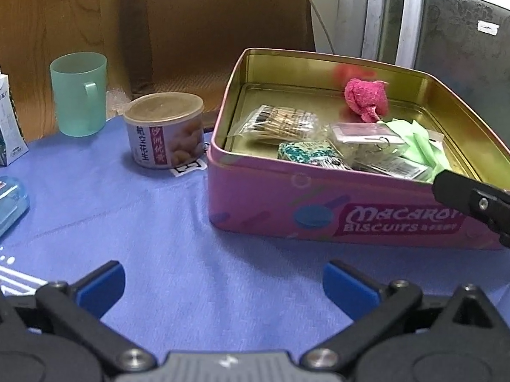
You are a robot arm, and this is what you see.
Q: In terms of depth, which comes first from the camera: the peanut can or the blue printed tablecloth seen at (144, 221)? Tell me briefly.
A: Should be the blue printed tablecloth.
Q: Can I get the width of the peanut can? Tell me briefly.
A: I'd put it at 3.1 inches.
Q: Which sits closer to the camera, the brown cushioned chair or the mint plastic cup, in this frame? Tell me briefly.
A: The nearer one is the mint plastic cup.
